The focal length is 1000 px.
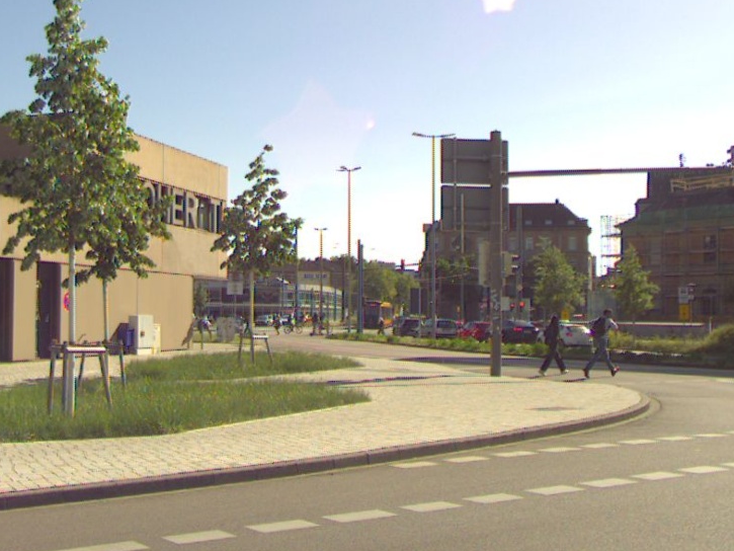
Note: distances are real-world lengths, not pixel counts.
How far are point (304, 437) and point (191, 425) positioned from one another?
179 centimetres

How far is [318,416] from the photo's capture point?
13292 mm

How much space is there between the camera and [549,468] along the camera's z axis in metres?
9.45

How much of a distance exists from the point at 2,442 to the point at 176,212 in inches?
1122

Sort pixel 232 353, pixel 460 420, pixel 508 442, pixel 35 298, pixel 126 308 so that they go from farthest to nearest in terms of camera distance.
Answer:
pixel 126 308 → pixel 35 298 → pixel 232 353 → pixel 460 420 → pixel 508 442

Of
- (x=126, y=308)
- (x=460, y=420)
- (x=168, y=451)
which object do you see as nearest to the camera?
(x=168, y=451)

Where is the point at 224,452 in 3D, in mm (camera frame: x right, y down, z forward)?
(-1396, 1654, 9614)

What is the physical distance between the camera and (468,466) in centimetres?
965

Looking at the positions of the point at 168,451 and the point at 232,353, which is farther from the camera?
the point at 232,353

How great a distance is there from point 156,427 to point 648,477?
559cm

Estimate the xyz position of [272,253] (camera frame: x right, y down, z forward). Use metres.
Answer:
(-2.57, -0.55, 26.65)

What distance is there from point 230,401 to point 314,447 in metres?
4.35

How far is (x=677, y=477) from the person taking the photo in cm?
917

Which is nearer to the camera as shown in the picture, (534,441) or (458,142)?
(534,441)

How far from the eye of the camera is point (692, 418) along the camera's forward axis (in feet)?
47.5

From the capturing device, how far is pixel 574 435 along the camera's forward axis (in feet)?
40.1

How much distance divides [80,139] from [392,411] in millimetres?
5628

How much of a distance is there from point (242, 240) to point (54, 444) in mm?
16263

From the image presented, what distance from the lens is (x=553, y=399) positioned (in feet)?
53.9

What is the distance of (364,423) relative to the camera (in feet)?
40.4

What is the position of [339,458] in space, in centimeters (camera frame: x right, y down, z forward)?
(-30, 176, 1007)

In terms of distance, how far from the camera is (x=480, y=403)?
15.6m
